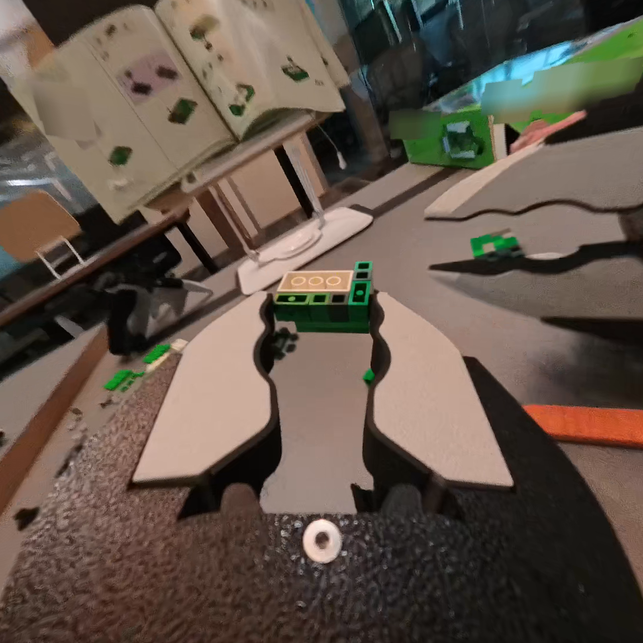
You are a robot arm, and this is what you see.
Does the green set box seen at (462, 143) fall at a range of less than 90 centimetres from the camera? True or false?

True

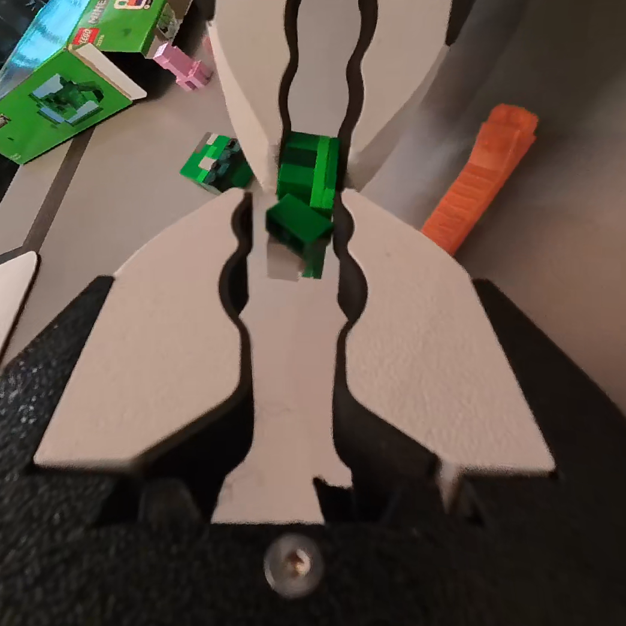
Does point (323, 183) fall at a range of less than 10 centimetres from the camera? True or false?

False

